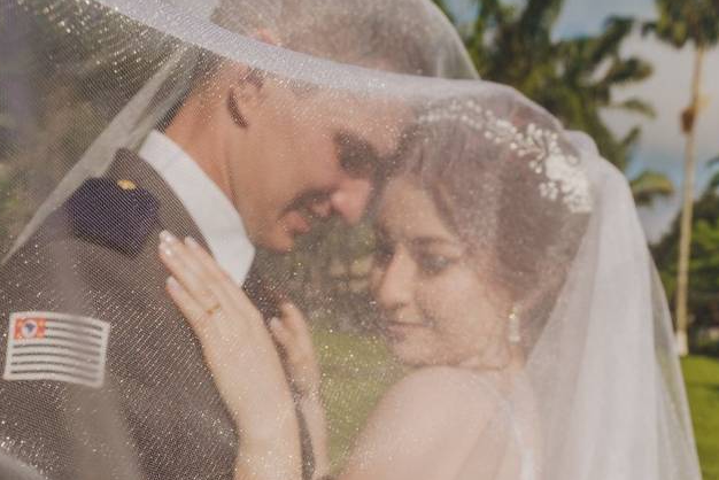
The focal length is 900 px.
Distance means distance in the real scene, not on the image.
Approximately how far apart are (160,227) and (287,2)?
0.54 metres

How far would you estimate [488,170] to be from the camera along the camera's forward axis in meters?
1.87

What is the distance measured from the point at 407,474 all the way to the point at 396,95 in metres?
0.70

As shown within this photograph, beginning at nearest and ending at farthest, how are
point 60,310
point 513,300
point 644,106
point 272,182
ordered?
point 60,310 → point 272,182 → point 513,300 → point 644,106

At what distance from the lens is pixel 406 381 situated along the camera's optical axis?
5.41 ft

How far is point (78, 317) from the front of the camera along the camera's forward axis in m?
1.32

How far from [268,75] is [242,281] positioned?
35cm

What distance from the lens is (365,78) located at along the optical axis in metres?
1.65

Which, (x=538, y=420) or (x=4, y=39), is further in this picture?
(x=538, y=420)

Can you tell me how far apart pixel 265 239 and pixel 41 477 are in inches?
20.6

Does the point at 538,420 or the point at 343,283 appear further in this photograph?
the point at 538,420

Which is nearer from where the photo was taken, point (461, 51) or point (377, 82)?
point (377, 82)

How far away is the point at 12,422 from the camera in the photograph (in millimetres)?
1279

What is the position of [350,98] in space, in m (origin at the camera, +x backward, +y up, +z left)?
(-1.61, 0.25, 0.02)

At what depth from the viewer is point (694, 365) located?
2495 centimetres

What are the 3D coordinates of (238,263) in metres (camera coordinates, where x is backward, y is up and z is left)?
(-1.49, -0.04, 0.20)

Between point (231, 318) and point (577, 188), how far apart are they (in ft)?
3.10

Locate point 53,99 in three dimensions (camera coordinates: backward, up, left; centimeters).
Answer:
(-140, 22, 48)

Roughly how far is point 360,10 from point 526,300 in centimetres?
70

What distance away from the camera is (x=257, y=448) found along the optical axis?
1394mm

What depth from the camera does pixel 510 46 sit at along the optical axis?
20209 millimetres

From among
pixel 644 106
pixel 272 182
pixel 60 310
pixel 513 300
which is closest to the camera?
pixel 60 310

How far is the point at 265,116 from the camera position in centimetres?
152
